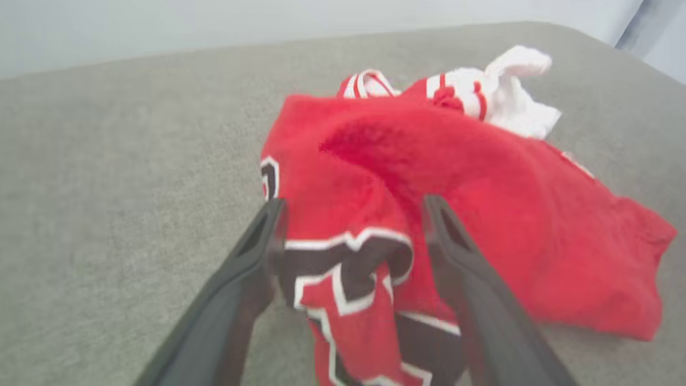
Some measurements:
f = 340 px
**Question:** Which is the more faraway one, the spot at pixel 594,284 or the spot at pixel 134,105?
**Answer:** The spot at pixel 134,105, I'd say.

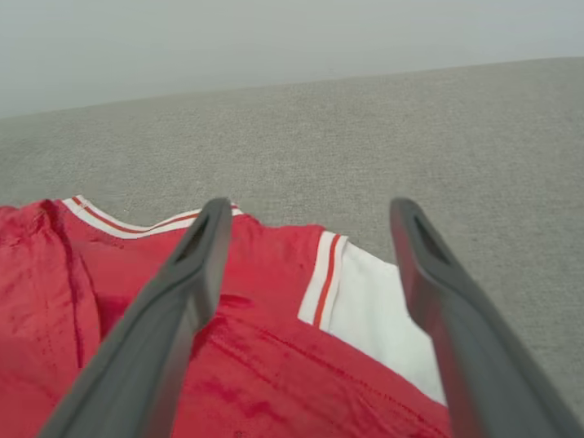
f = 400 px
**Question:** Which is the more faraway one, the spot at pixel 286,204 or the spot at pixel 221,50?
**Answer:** The spot at pixel 221,50, I'd say.

